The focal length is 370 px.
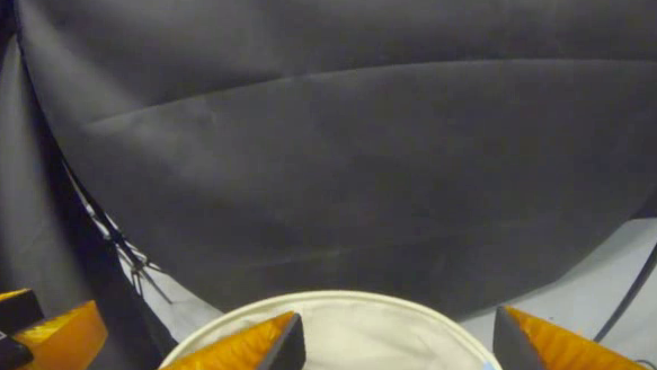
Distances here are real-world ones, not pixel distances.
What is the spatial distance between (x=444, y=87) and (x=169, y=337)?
870 mm

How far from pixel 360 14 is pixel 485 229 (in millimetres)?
486

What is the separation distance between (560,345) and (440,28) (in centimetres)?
46.9

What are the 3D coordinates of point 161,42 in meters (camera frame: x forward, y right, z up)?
(0.462, -0.262, 0.234)

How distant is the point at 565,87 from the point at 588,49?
8.5 centimetres

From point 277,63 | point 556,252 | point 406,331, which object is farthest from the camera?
point 556,252

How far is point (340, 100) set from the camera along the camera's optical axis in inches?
19.91

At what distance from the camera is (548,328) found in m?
0.109

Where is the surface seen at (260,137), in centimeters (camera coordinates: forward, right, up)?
(53.7, -10.4, 8.1)

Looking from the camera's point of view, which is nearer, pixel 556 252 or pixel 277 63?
pixel 277 63

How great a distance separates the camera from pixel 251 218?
2.018 ft

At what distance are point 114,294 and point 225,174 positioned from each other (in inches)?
15.66

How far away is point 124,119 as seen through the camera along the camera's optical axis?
50.3 cm

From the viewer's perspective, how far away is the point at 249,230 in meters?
0.630

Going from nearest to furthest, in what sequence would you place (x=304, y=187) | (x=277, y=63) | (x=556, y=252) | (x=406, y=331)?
(x=406, y=331)
(x=277, y=63)
(x=304, y=187)
(x=556, y=252)

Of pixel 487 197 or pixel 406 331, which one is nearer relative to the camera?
pixel 406 331

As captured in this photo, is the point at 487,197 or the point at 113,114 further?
the point at 487,197

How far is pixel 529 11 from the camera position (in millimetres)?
402

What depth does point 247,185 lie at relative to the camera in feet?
1.902

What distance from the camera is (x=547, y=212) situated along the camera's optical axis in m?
0.614

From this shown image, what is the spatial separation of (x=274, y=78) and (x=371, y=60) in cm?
14.1

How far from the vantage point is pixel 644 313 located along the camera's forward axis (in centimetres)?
59.0

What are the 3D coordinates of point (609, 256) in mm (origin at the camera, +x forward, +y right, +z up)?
(781, 786, -248)
